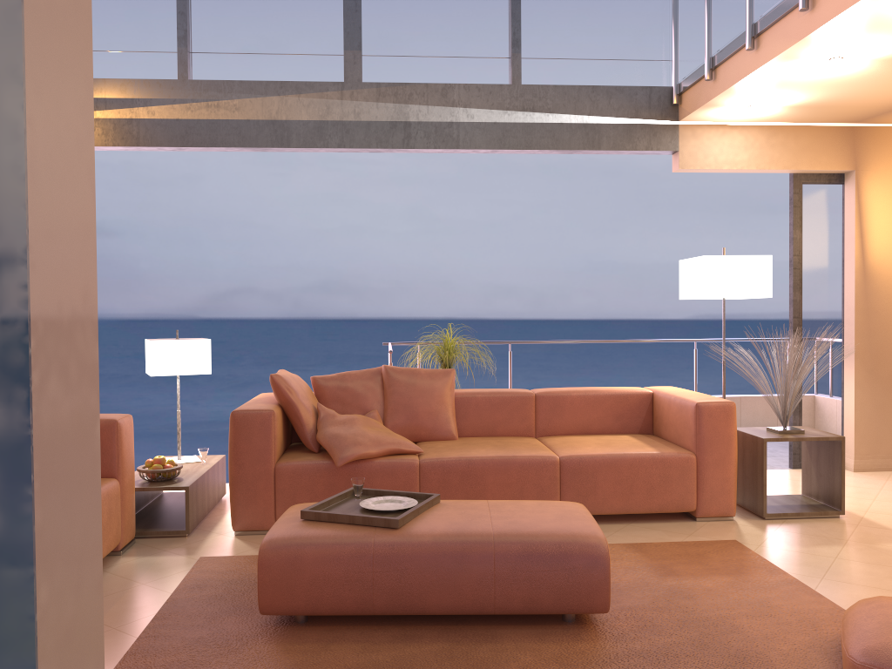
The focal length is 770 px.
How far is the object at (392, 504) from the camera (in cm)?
317.9
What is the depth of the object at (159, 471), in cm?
418.4
